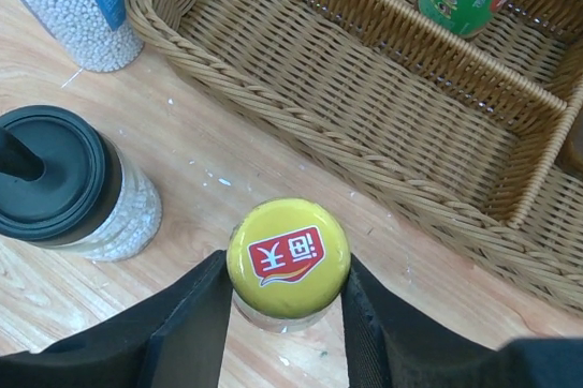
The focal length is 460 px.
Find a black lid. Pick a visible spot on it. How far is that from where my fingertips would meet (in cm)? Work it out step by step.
Where the fingertips would meet: at (282, 263), depth ≈ 14.9 cm
Black lid: at (44, 165), depth ≈ 20.0 cm
Ahead = object depth - fingertip depth = 20.0 - 14.9 = 5.1 cm
Right of the fingertips ≈ -10.6 cm
Down from the fingertips ≈ -3.6 cm
Straight-line distance = √(ahead² + right² + down²) = √(5.1² + (-10.6)² + (-3.6)²) = 12.3 cm
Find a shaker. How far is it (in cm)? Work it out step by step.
Position in the image: (287, 254)
Opposite edges: (230, 274), (351, 254)
Span in pixels = √((351 - 230)² + (274 - 254)²) = 123 px
Actual span ≈ 3.4 cm
Depth = focal length · actual span / span in pixels = 460 · 3.4 / 123 = 12.7 cm
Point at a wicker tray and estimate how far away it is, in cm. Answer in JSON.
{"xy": [433, 115], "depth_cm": 33.1}
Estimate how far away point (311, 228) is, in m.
0.128
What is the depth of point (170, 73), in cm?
33.1
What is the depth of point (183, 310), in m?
0.094
